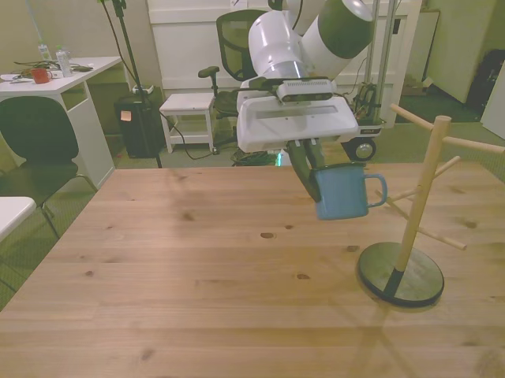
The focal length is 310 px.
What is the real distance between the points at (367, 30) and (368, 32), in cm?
0.4
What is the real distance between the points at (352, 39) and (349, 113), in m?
0.113
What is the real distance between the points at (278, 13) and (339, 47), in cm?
13.6
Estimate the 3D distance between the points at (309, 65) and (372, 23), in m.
0.116
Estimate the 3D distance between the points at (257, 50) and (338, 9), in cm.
14.0
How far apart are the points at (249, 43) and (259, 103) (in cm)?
14.6
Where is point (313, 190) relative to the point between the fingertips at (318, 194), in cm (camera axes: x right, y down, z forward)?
-0.9, -0.7, -0.8
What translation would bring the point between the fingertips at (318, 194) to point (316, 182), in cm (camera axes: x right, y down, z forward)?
-0.3, -1.9, -0.5
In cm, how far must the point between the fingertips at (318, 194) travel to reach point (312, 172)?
3.5
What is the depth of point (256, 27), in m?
0.540
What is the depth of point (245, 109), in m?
0.478
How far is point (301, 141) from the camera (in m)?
0.492
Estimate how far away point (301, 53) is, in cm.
55.8
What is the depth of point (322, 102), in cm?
51.8
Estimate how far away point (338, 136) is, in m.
0.521
